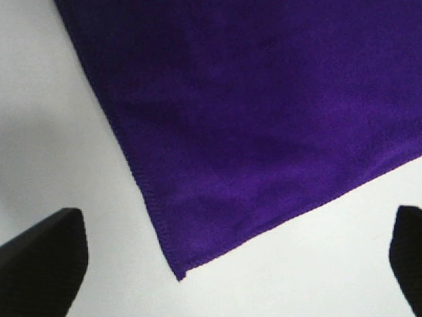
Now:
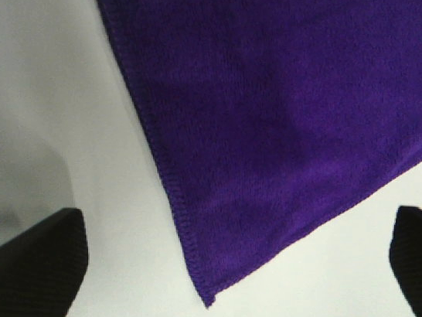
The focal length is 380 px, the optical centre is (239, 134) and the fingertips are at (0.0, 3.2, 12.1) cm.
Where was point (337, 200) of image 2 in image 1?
[304, 198]
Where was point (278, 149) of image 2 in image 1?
[238, 154]
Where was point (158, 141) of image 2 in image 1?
[128, 148]
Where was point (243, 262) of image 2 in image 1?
[211, 247]
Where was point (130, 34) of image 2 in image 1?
[99, 66]
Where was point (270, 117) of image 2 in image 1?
[230, 127]
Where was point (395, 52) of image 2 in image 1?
[362, 65]
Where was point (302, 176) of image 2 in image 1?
[265, 177]
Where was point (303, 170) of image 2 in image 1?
[265, 172]
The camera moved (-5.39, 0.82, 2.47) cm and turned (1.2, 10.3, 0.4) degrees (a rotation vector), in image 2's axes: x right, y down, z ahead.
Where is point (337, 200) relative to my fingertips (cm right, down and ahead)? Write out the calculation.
Match in image 1: (304, 198)
Lens distortion: small
With the camera's turn undone = (304, 198) rotated by (-1.2, -10.3, -0.4) degrees = (236, 205)
Shift in x = 236 - 337 = -101 px
Pixels from centre = 236 - 239 = -3 px
Depth = (focal length * move right - pixels from centre * move ahead) / shift = (380 * (-5.39) - (-3) * 2.47) / (-101) = (-2048.2 - (-7.41)) / (-101) = -2040.79 / (-101) = 20.2 cm
Right of the camera = (x - centre x) * depth / focal length = (337 - 239) * 20.2 / 380 = 5.2 cm
Down from the camera = (y - centre y) * depth / focal length = (200 - 134) * 20.2 / 380 = 3.5 cm
Offset = (right, down, depth) - fingertips = (5.2, 3.5, 20.2) - (0.0, 3.2, 12.1) = (5.2, 0.3, 8.1) cm
Between the fingers? no
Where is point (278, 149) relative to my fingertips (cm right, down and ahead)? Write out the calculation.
Match in image 1: (238, 154)
Lens distortion: small
With the camera's turn undone = (238, 154) rotated by (-1.2, -10.3, -0.4) degrees = (169, 163)
Shift in x = 169 - 278 = -109 px
Pixels from centre = 169 - 239 = -70 px
Depth = (focal length * move right - pixels from centre * move ahead) / shift = (380 * (-5.39) - (-70) * 2.47) / (-109) = (-2048.2 - (-172.9)) / (-109) = -1875.3 / (-109) = 17.2 cm
Right of the camera = (x - centre x) * depth / focal length = (278 - 239) * 17.2 / 380 = 1.8 cm
Down from the camera = (y - centre y) * depth / focal length = (149 - 134) * 17.2 / 380 = 0.7 cm
Offset = (right, down, depth) - fingertips = (1.8, 0.7, 17.2) - (0.0, 3.2, 12.1) = (1.8, -2.5, 5.1) cm
Between the fingers? no
